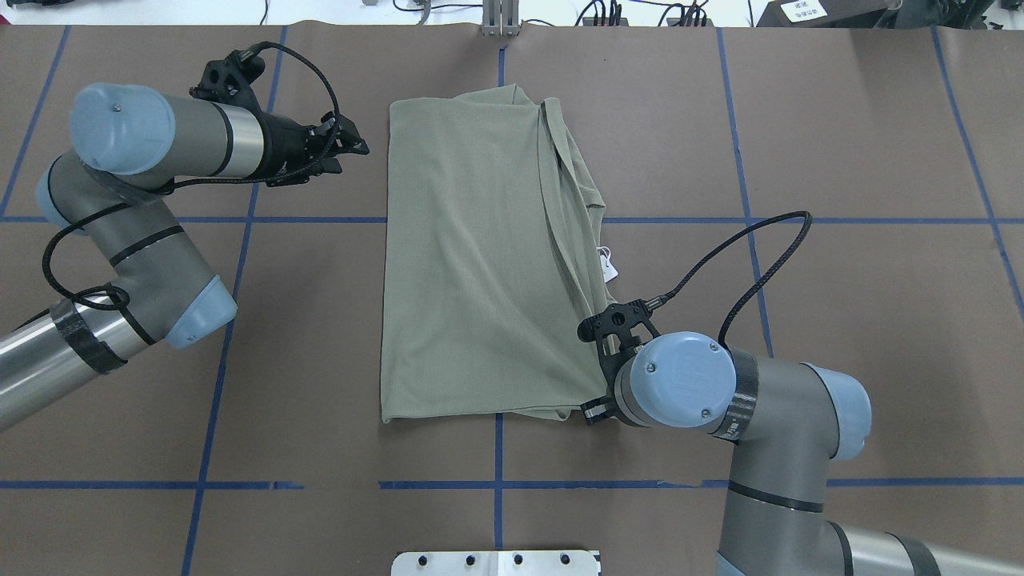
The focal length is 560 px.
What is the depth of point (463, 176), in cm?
91.6
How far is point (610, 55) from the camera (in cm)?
102.1
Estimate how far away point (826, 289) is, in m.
0.86
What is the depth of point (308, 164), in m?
0.65
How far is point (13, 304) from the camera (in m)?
0.83
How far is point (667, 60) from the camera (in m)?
1.02
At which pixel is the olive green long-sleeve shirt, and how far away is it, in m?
(494, 214), 0.889 m
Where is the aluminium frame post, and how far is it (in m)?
(499, 18), 0.992 m
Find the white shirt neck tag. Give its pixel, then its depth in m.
(610, 272), 0.862 m
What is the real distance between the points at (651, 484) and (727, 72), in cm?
72.7
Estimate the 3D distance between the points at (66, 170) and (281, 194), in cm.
39.0
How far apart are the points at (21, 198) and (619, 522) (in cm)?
104.8
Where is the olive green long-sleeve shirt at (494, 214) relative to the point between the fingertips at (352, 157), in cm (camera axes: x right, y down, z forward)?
19.3, 6.3, 11.6
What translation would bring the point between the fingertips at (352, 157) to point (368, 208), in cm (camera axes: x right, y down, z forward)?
-1.1, 5.3, 12.8
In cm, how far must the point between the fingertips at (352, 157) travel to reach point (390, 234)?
14.5
